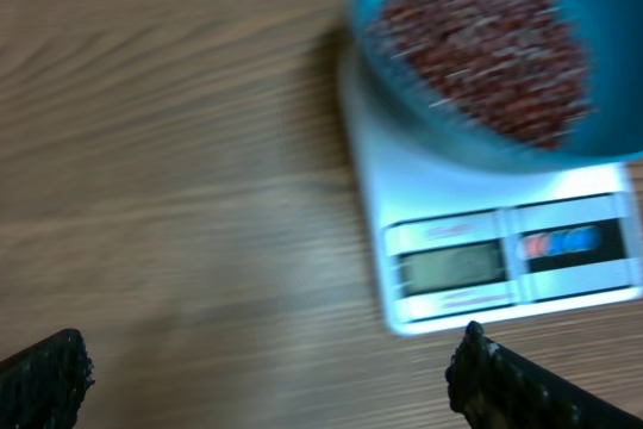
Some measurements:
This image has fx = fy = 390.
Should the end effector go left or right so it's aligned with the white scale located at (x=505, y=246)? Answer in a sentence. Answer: To bring the tool in line with the white scale, nudge it right.
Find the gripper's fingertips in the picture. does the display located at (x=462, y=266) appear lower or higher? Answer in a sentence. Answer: The display located at (x=462, y=266) is higher in the picture.
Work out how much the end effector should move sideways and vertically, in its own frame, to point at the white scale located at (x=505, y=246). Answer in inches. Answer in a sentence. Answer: To center the white scale located at (x=505, y=246) on the tool axis, the gripper moves 5.2 inches right and 1.6 inches down.
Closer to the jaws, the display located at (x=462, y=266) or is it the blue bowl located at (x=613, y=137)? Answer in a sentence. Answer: The jaws are nearer to one of the display located at (x=462, y=266) and the blue bowl, namely the display.
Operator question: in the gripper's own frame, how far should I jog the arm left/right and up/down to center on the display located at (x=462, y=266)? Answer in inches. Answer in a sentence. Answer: To center the display located at (x=462, y=266) on the tool axis, the gripper moves 4.1 inches right and 2.0 inches down.
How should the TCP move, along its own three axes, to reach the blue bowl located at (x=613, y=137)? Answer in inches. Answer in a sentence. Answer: In the end effector's own frame, reaching the blue bowl located at (x=613, y=137) takes a move of 6.1 inches right, 1.1 inches up and 4.1 inches forward.
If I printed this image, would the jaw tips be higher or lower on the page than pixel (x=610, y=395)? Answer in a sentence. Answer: The jaw tips are higher in the image.
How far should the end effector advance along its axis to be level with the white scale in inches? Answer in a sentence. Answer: The along-axis distance from the fingertips to the white scale works out to 4.8 inches.
